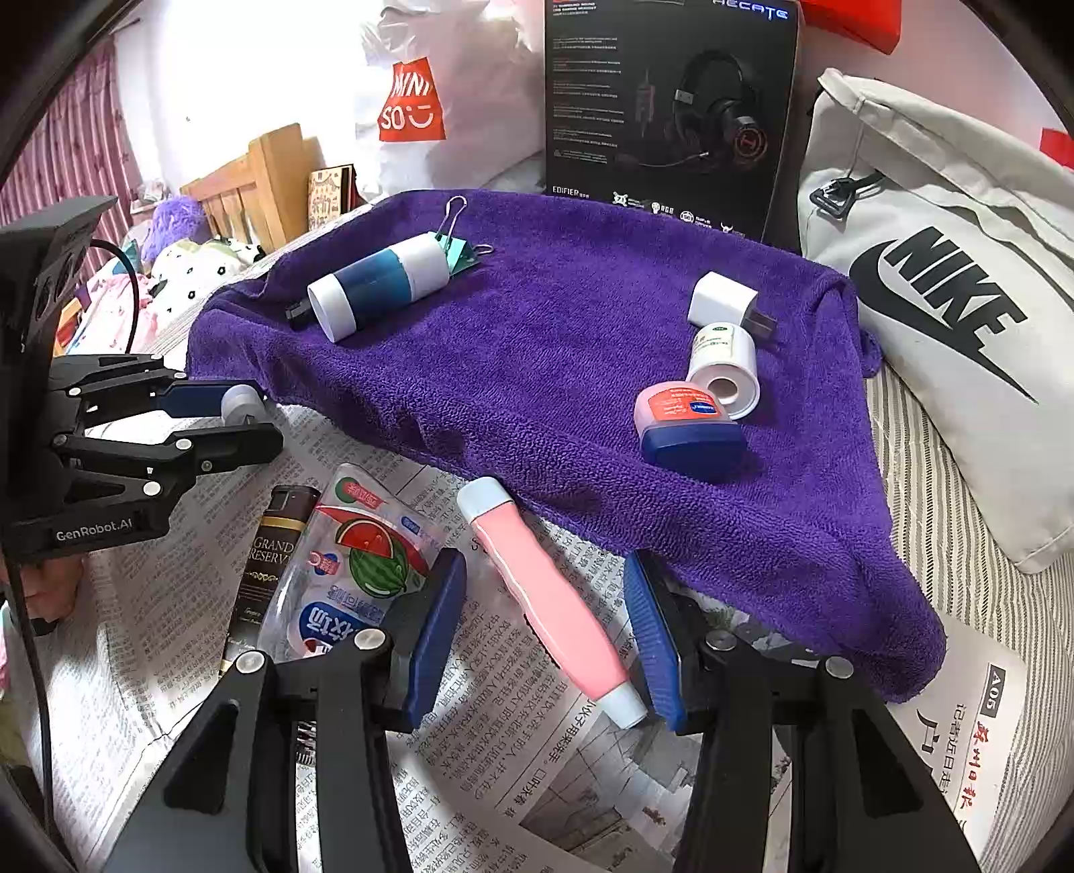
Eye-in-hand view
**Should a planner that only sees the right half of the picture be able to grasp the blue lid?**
yes

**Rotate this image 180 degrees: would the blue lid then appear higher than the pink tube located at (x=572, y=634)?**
no

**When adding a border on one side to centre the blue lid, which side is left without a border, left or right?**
left

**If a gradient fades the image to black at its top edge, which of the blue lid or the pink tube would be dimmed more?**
the blue lid

